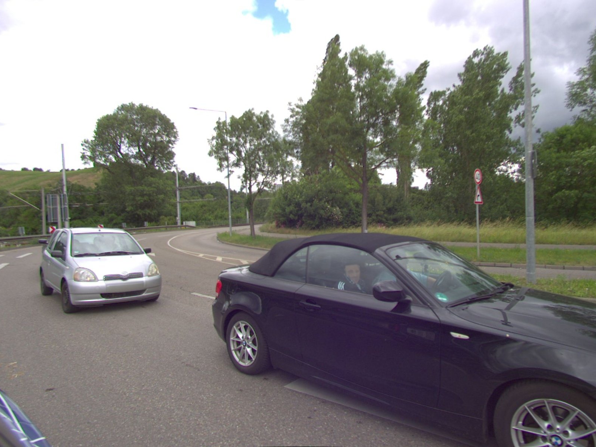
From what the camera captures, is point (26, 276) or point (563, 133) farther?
point (563, 133)

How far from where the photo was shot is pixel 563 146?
35.0 meters

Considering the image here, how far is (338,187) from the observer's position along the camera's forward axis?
1328 inches

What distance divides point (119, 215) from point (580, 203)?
2897 inches

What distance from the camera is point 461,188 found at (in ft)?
130

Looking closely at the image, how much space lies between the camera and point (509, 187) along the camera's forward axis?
37.8 meters

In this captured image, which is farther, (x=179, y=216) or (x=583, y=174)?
(x=179, y=216)

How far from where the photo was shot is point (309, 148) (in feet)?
62.3

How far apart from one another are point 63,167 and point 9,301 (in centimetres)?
4512

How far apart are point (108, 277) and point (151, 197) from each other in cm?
7046

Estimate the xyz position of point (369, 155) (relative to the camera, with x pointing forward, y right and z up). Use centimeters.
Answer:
(2177, 422, 388)

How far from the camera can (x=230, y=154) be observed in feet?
88.7

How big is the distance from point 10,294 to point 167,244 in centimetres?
2176

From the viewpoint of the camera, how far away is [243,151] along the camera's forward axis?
85.8ft

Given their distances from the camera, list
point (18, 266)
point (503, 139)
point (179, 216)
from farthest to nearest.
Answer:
point (179, 216), point (503, 139), point (18, 266)

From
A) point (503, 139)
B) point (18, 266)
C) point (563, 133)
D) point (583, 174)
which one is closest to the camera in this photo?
point (18, 266)

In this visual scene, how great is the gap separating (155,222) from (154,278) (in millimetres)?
73321

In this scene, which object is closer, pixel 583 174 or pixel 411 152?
pixel 411 152

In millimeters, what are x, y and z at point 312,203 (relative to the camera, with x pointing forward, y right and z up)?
(36387, 1425, 1872)

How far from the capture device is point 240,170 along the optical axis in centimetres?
2592

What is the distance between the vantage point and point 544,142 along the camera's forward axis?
3817 cm

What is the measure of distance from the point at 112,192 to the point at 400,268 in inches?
3308

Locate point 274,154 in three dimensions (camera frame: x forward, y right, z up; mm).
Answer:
(27015, -1683, 4875)
